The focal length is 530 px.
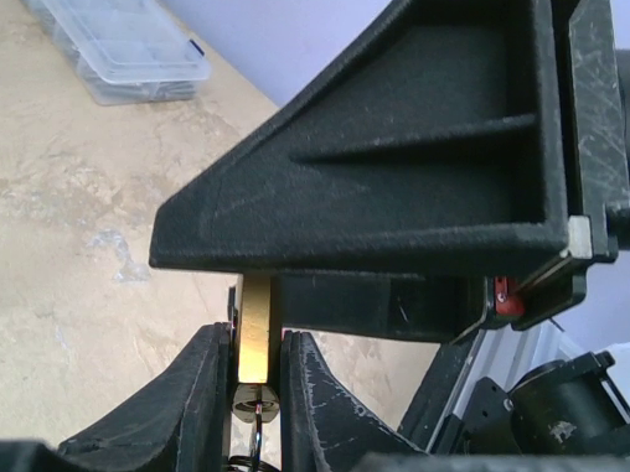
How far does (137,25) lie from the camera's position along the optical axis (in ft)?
1.902

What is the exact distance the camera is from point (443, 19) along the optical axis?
12.2 centimetres

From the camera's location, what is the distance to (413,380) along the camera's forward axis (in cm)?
50.4

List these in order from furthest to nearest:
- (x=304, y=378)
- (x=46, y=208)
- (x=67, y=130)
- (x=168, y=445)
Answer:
(x=67, y=130) > (x=46, y=208) > (x=304, y=378) > (x=168, y=445)

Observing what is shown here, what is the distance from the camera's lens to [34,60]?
1.689 ft

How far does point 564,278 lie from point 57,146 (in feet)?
1.462

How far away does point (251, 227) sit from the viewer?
113 mm

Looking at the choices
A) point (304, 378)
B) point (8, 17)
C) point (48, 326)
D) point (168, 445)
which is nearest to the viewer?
point (168, 445)

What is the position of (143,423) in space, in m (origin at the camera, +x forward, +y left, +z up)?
(0.079, 0.026, -0.028)

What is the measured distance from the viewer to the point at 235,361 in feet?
0.397

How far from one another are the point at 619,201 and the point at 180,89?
53.8 centimetres

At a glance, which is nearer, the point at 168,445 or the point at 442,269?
the point at 168,445

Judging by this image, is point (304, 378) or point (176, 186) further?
point (176, 186)

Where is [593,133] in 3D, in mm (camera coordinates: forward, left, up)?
(114, -58, 21)

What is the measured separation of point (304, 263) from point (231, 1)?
0.711 m

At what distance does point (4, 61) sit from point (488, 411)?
1.868ft

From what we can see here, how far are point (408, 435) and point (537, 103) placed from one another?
406 millimetres

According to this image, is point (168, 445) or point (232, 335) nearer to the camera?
point (168, 445)

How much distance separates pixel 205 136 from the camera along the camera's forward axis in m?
0.580

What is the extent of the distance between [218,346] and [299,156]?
0.047 m

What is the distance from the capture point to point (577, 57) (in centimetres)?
11.6

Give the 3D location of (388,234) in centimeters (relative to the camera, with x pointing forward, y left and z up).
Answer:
(10.3, -1.4, 0.0)

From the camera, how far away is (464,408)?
513 mm
